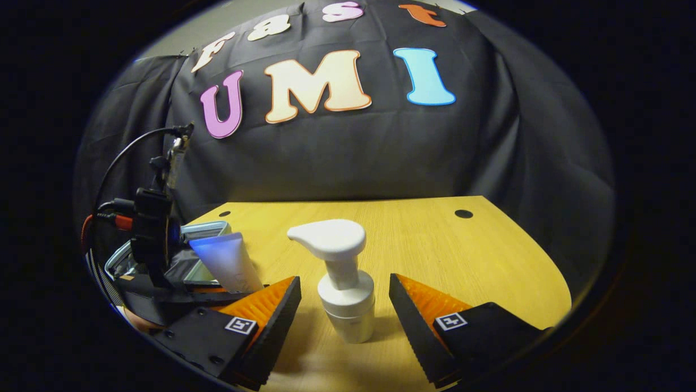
Q: depth from camera for the point at <468, 294>
Give it in centimeters. Digits only.
A: 19.5
Q: Give the depth of the point at <279, 98> relative to the camera. Give it in centimeters. Digits only.
A: 53.6
Q: What's the distance from my viewpoint to the point at <418, 206> (centimeters)? Digits only.
A: 55.1
Q: Camera distance of the point at <425, 161> (centimeters)? Digits only.
A: 56.3
Q: Where along the depth axis is the point at <412, 103>, counting from the camera (centimeters)? Digits only.
A: 49.8
